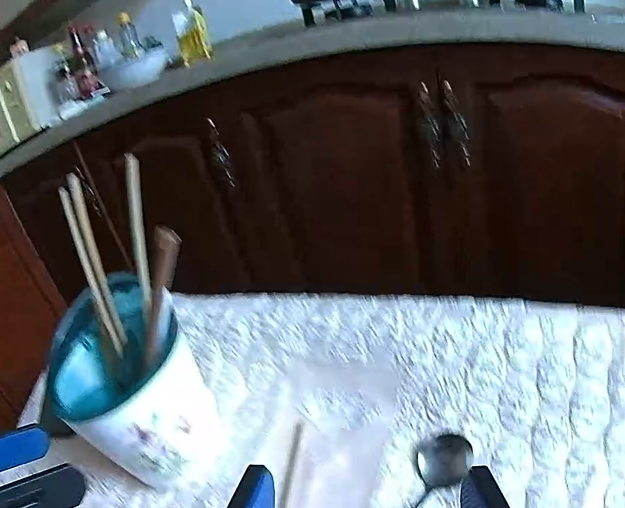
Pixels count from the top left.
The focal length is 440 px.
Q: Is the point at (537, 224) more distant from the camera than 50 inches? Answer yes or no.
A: No.
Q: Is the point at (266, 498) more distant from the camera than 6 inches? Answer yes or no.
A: No.
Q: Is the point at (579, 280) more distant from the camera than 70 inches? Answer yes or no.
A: No.
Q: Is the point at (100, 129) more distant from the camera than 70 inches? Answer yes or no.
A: No.
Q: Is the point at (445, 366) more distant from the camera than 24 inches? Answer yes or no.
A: No.
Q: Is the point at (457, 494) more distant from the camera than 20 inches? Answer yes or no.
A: No.
